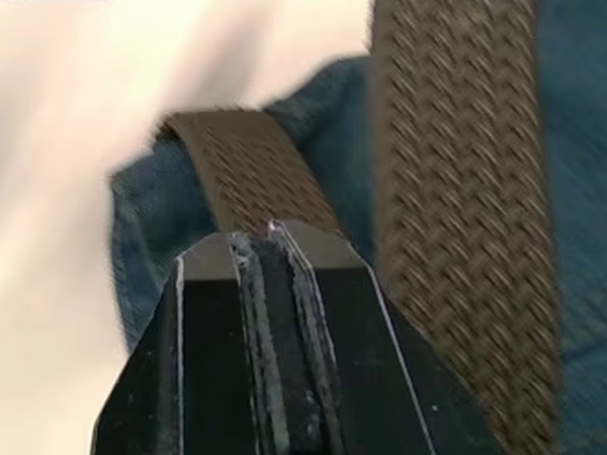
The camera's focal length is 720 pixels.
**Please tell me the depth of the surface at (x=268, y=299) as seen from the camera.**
Around 72 millimeters.

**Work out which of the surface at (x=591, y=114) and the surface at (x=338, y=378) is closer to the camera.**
The surface at (x=338, y=378).

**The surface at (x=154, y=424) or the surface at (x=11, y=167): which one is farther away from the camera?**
The surface at (x=11, y=167).

